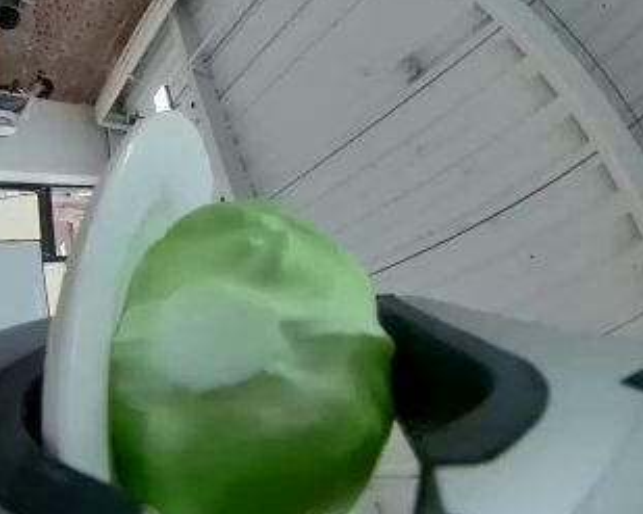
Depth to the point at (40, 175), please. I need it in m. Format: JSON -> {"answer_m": 2.325}
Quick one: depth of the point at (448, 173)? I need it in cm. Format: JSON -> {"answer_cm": 156.7}
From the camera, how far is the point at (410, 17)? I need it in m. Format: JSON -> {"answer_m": 1.434}
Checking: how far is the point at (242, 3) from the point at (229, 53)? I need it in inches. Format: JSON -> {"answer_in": 18.2}
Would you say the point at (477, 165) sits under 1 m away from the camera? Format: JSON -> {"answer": false}
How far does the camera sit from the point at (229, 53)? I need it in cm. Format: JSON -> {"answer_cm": 220.3}
